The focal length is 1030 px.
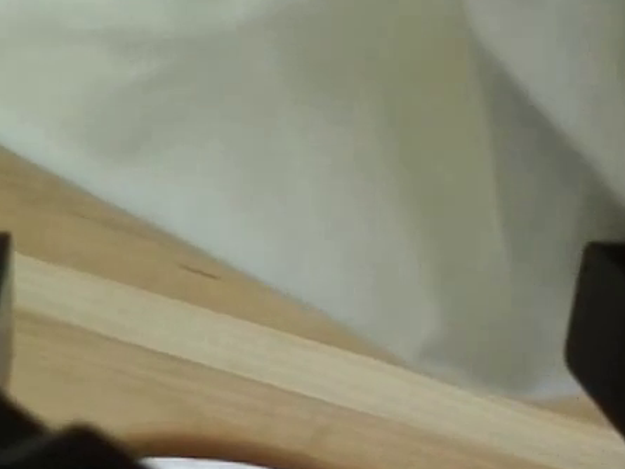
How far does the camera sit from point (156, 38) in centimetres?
25.2

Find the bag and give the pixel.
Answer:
(121, 9)

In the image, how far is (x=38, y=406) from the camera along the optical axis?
1.263ft

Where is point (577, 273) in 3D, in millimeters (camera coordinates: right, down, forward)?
(41, 6, 175)

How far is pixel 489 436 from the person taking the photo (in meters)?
0.385

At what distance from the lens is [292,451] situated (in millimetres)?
397

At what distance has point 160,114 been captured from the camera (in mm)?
254

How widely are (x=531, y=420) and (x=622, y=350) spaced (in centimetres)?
22.7

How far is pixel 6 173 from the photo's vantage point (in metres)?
0.309

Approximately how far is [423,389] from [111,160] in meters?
0.161

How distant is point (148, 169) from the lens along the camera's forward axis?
0.836 feet

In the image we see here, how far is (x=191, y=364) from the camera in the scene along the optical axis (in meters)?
0.366

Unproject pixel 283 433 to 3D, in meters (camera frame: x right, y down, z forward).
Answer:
(-0.012, 0.073, 0.389)
